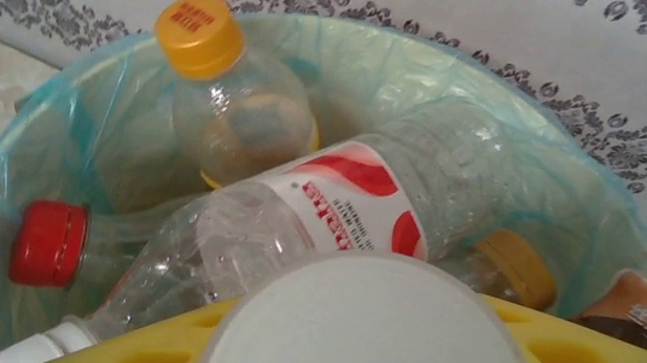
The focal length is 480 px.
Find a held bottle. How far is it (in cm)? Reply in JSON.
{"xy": [361, 340], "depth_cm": 5.7}
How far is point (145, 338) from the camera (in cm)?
7.1
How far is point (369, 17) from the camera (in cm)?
37.7
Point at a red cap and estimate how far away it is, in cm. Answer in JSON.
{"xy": [47, 241], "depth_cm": 16.0}
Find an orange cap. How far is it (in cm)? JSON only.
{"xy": [198, 36], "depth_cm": 17.4}
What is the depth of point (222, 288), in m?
0.134
